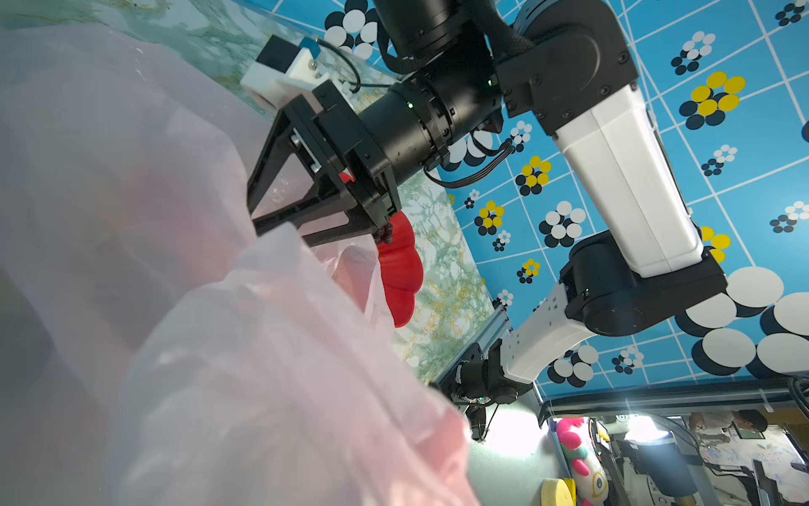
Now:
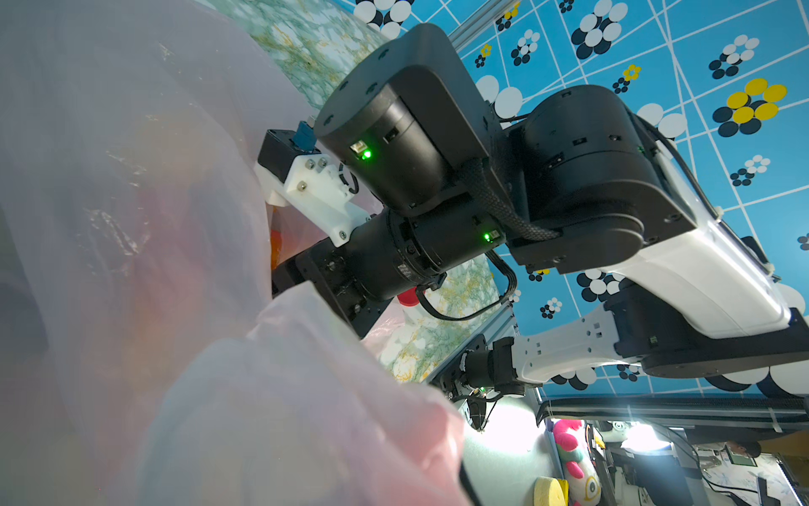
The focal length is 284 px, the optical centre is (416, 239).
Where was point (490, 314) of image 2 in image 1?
[484, 321]
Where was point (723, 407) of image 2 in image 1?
[717, 392]
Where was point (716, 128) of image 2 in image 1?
[683, 122]
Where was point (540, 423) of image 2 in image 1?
[542, 424]
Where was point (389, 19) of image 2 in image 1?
[360, 41]
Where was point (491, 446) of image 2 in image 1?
[493, 454]
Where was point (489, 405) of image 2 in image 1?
[489, 411]
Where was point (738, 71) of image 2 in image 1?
[698, 66]
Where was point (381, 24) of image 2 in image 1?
[353, 46]
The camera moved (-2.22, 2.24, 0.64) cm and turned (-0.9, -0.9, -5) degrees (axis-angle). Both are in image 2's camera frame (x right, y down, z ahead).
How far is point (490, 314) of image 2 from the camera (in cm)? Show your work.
In image 1: (484, 321)
Lens distortion: small
Corrected for the turn = (484, 321) rotated by (0.9, 0.9, 5) degrees = (481, 322)
Shift in x = 481 - 490 = -9 px, too small to triangulate
Depth: about 76.3 cm
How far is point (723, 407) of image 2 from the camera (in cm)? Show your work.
In image 1: (717, 392)
Lens distortion: small, but non-square pixels can throw off triangulation
Depth: about 60.5 cm
